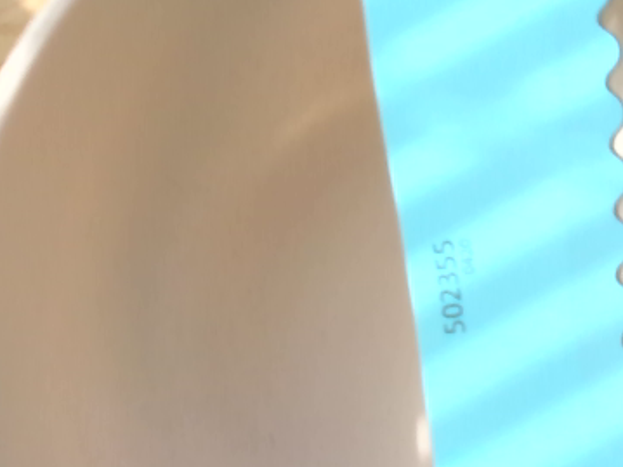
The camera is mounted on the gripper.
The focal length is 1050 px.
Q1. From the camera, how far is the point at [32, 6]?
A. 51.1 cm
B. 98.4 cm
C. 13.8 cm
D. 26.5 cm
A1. D

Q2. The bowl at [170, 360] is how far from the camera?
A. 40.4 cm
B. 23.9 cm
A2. B

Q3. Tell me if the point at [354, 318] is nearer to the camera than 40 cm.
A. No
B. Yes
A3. B

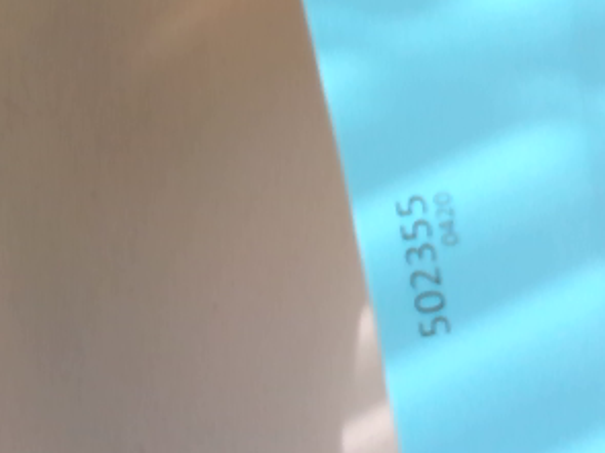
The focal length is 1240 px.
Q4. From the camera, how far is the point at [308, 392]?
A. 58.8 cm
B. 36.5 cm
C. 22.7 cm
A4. C

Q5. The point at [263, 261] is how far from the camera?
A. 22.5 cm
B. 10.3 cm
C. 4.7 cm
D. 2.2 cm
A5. A

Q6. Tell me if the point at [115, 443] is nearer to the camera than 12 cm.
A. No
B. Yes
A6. A

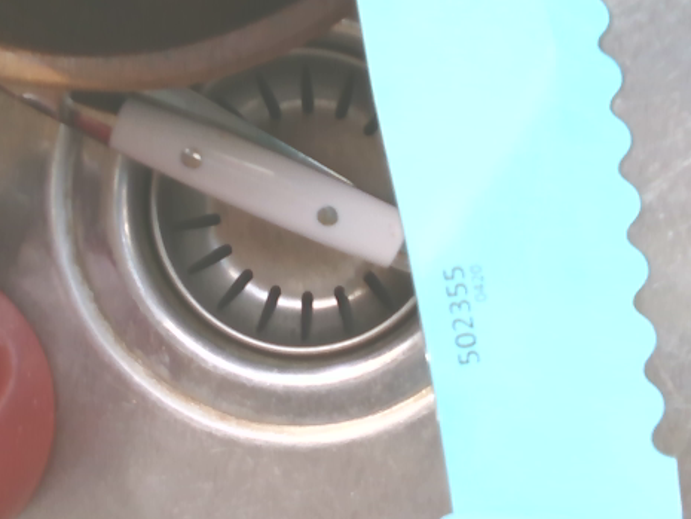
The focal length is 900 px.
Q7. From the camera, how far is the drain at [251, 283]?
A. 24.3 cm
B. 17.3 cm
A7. A

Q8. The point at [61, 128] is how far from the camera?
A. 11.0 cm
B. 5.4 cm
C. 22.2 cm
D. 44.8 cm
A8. C

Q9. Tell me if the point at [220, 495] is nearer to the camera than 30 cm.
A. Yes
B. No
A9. A

